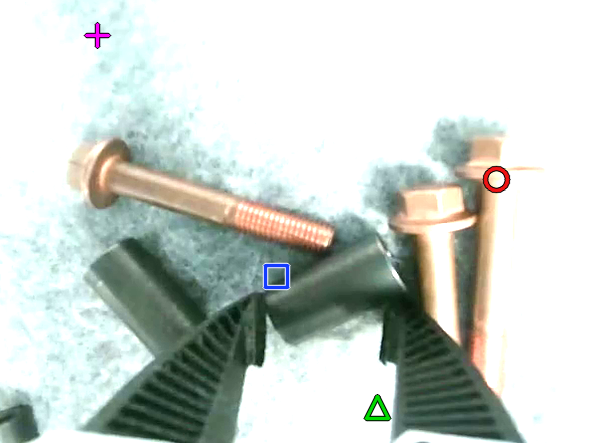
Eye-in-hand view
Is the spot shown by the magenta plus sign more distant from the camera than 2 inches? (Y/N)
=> Y
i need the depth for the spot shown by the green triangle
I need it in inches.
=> 5 inches
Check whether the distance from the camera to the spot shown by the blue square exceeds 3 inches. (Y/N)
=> Y
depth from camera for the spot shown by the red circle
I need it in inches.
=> 4 inches
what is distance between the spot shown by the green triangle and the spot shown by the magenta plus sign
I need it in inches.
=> 5 inches
